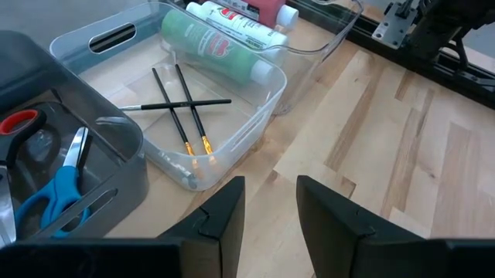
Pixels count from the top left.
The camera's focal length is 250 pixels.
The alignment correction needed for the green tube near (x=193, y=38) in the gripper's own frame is 8 cm to the left and 7 cm up.
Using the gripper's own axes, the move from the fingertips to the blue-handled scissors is 17 cm to the left, 6 cm down and 9 cm forward.
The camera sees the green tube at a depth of 32 cm.
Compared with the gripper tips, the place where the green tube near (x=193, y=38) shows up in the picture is higher.
